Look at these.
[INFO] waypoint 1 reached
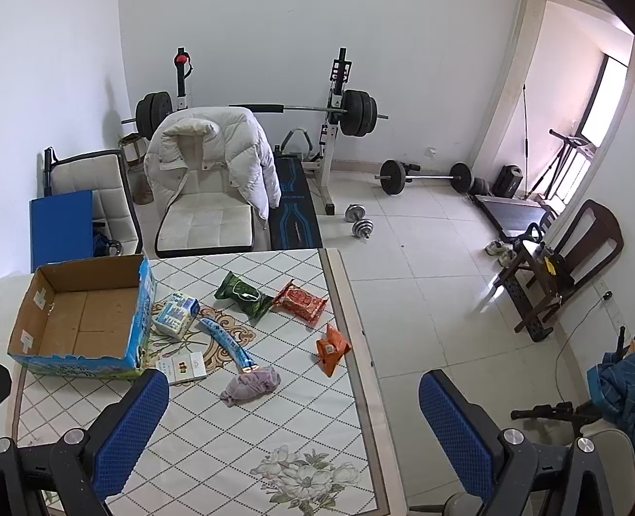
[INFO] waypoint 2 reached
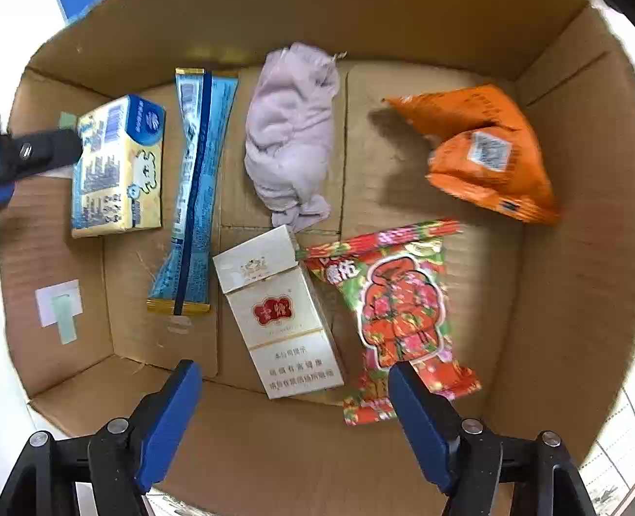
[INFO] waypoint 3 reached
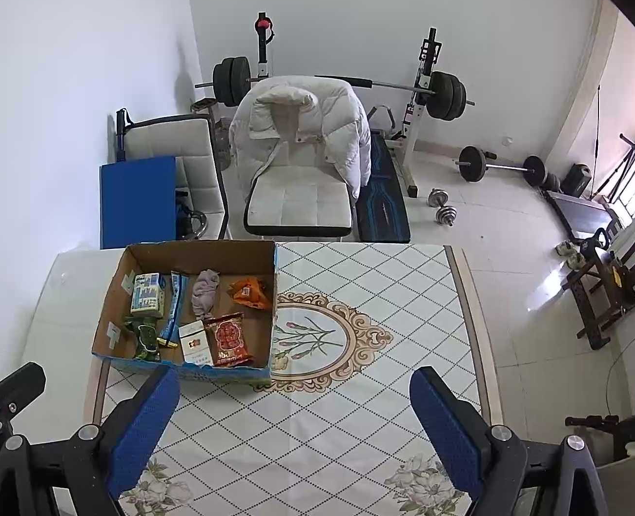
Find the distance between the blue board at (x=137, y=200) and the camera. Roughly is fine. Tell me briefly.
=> It's 94 centimetres away.
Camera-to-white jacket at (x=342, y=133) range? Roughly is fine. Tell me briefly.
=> The camera is 120 centimetres from the white jacket at (x=342, y=133).
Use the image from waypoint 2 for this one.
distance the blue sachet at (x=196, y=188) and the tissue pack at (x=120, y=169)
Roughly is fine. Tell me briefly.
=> About 5 centimetres, straight-line.
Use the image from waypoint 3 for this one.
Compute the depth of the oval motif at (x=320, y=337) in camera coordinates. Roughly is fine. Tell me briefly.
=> Roughly 58 centimetres.
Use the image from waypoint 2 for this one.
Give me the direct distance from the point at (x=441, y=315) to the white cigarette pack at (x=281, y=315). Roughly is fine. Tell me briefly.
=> Just about 10 centimetres.
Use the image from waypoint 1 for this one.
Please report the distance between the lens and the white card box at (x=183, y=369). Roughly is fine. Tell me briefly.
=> Somewhere near 53 centimetres.
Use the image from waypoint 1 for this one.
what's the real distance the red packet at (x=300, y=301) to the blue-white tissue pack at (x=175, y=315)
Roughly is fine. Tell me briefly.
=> I'd say 28 centimetres.
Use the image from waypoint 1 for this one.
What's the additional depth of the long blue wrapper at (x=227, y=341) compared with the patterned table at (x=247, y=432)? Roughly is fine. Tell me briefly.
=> Depth difference is 10 centimetres.
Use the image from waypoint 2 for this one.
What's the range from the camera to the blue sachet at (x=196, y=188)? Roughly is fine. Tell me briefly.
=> Somewhere near 17 centimetres.
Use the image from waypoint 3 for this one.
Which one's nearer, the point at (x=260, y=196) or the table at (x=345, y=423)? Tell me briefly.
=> The table at (x=345, y=423) is nearer.
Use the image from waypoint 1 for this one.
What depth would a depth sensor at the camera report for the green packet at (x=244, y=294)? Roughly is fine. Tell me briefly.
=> 64 centimetres or so.
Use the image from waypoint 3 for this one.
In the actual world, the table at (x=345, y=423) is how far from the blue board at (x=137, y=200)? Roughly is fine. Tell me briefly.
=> 98 centimetres
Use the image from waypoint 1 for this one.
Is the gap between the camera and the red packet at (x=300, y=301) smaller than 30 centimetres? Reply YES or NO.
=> NO
